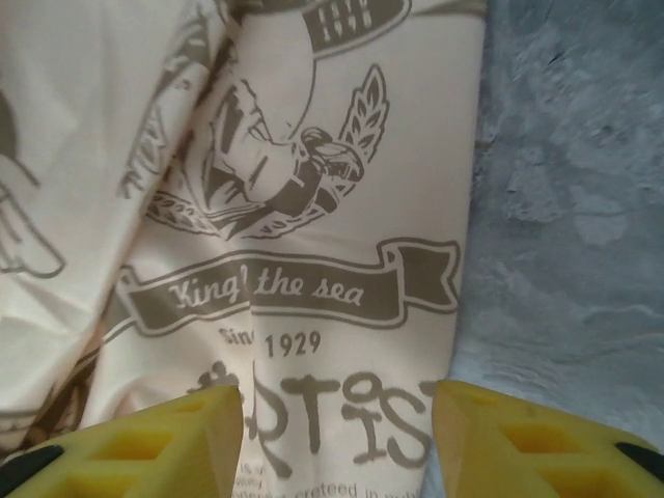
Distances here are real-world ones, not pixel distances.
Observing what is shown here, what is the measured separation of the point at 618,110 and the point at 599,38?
0.71 inches

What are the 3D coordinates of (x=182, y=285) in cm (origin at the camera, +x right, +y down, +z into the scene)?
(-5.3, 1.3, 14.1)

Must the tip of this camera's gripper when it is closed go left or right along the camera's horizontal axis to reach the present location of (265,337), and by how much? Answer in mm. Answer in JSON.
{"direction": "left", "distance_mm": 23}

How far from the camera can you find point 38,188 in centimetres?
15.3

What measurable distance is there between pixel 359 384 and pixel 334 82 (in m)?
0.09

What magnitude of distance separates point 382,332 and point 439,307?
20mm

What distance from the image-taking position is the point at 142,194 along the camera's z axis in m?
0.12

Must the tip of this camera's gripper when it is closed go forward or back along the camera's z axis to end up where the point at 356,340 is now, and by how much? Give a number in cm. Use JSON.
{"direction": "forward", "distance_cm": 3.6}

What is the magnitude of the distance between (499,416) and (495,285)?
4.8cm

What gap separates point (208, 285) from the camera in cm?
14.0

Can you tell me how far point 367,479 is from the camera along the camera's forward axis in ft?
0.44

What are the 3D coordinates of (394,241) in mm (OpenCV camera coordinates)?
(18, -2, 122)

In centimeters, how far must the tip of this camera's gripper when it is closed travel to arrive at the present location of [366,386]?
3.9

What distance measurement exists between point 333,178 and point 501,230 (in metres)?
0.05

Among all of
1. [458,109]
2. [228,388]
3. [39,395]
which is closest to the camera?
[228,388]

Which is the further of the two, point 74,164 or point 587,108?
point 74,164

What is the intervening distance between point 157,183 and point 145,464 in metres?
0.09

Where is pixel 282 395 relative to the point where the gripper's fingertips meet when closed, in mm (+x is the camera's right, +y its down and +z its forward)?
(-17, 10, 32)

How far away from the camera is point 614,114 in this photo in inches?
3.88

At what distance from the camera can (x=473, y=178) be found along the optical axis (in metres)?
0.11

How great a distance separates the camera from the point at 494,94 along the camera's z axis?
10.7cm

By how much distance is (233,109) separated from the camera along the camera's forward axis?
13.3cm

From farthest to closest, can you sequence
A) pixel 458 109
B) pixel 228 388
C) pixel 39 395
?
pixel 39 395 > pixel 458 109 > pixel 228 388

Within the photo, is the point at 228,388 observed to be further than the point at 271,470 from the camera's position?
No

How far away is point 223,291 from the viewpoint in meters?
0.14

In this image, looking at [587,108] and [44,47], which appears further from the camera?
[44,47]

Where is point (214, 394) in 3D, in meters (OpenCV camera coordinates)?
(-0.025, 0.030, 0.084)
